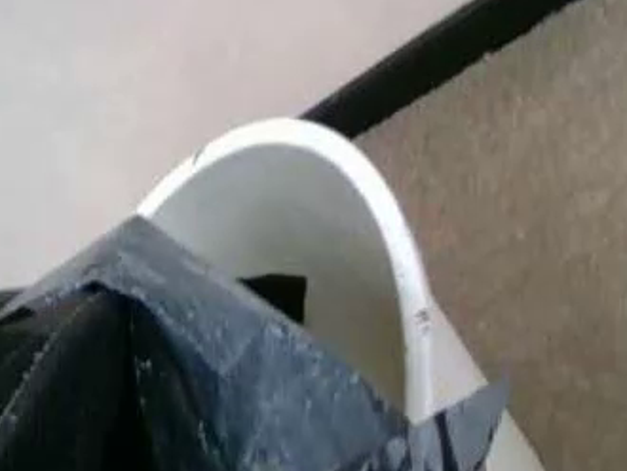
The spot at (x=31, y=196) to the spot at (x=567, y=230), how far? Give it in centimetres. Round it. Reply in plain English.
As the crow flies, the spot at (x=31, y=196) to the spot at (x=567, y=230) is 60 cm.

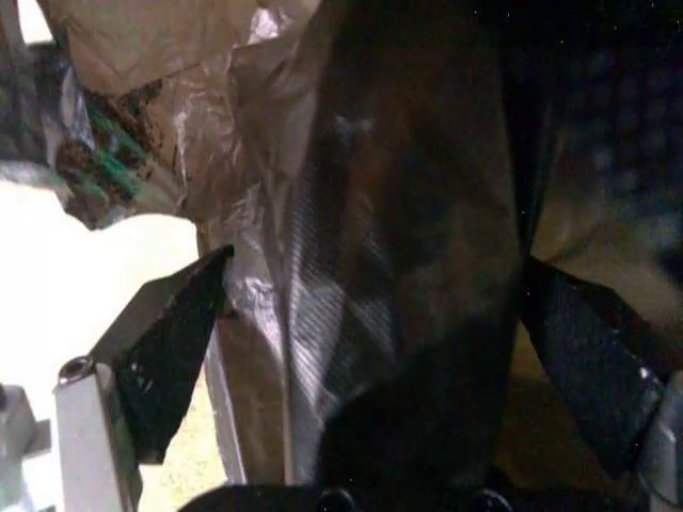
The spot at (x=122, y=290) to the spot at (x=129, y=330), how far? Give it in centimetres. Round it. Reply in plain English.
As the crow flies, the spot at (x=122, y=290) to the spot at (x=129, y=330) is 27 cm.

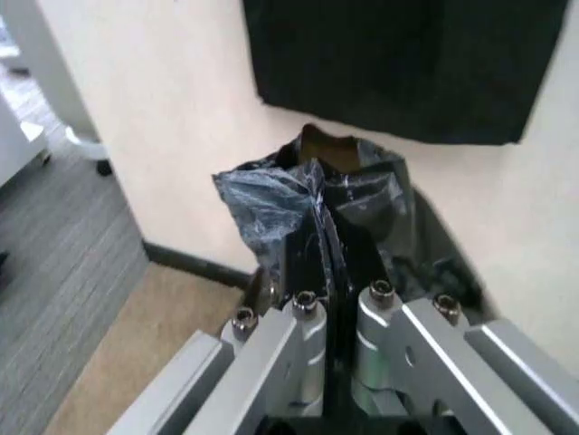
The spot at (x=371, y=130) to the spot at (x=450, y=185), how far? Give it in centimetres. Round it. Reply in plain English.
As the crow flies, the spot at (x=371, y=130) to the spot at (x=450, y=185) is 13 cm.

